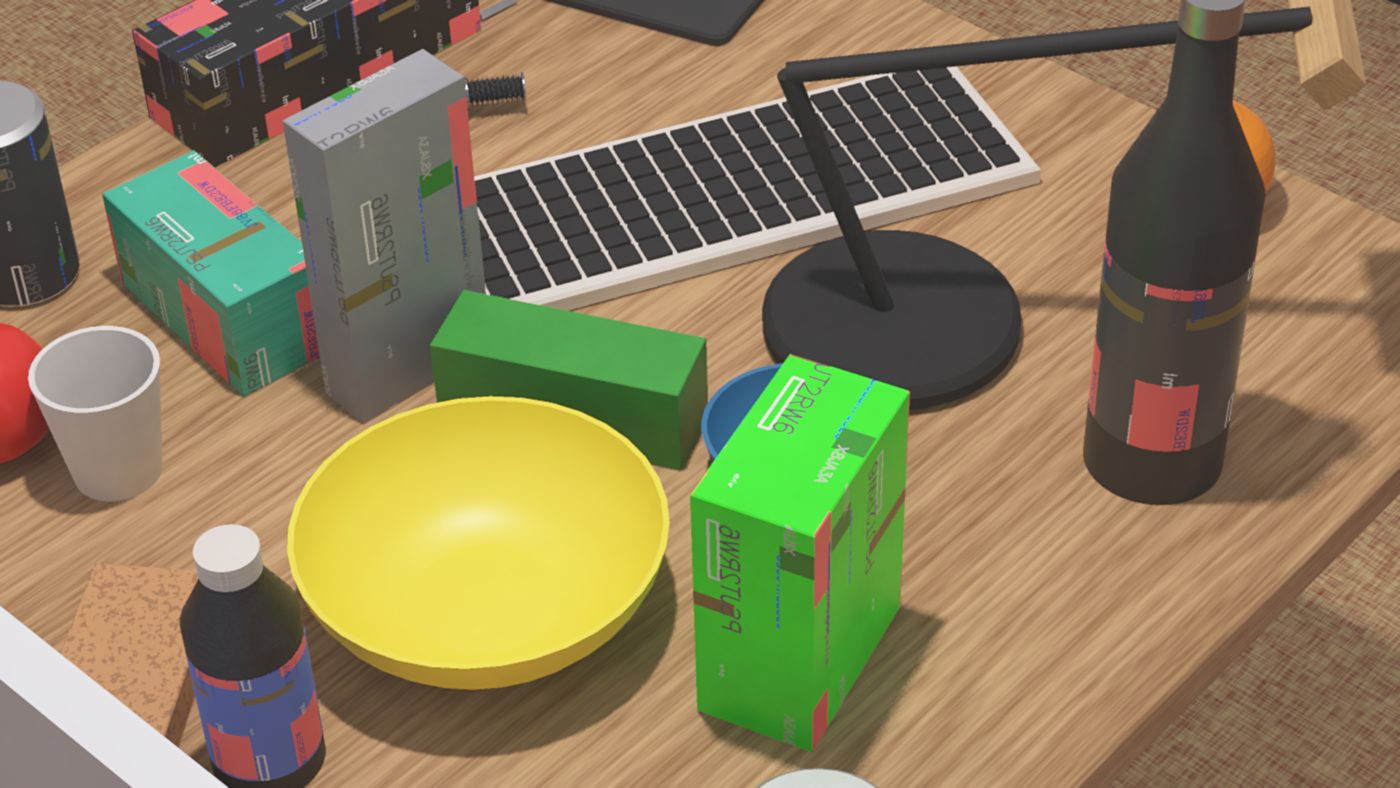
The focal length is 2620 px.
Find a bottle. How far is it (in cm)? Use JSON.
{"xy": [1176, 277], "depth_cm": 129.9}
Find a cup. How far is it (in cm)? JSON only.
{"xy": [108, 434], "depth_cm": 138.3}
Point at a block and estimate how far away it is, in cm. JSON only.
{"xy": [577, 369], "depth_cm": 141.2}
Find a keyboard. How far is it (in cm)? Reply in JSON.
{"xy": [738, 188], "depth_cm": 159.4}
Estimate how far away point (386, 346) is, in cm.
144.6
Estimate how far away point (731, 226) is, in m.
1.564
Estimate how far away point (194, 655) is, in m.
1.210
